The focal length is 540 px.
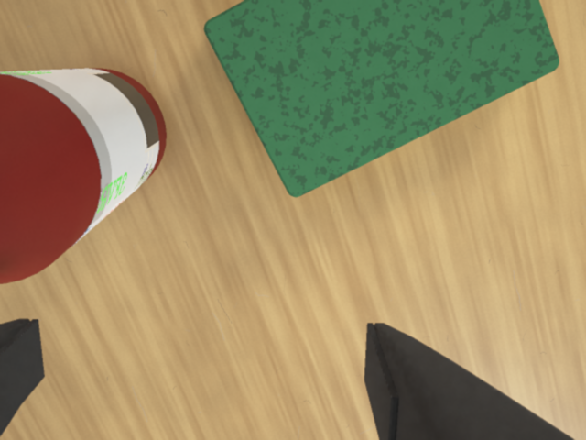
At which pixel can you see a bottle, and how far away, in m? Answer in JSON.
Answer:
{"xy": [69, 158], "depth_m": 0.129}

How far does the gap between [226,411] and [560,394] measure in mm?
167

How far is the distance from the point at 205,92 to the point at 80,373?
0.487 feet

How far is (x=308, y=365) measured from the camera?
0.26 m

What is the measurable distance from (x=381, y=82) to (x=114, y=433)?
0.21m

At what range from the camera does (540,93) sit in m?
0.23

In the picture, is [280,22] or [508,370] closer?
[280,22]

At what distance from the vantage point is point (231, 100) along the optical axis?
0.23m

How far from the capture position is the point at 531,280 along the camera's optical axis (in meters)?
0.25

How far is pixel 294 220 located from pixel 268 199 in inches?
0.59

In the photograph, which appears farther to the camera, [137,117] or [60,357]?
[60,357]

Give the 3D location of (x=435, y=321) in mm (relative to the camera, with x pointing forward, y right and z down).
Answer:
(257, 68, 48)

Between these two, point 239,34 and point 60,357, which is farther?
point 60,357

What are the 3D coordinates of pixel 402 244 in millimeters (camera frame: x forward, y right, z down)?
(245, 50, 11)

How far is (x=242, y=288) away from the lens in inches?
9.83

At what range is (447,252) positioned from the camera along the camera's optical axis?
0.25m

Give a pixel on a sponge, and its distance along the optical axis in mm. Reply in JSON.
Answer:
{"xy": [370, 72], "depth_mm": 198}

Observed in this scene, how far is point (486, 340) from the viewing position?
0.853ft

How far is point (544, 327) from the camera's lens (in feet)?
0.85
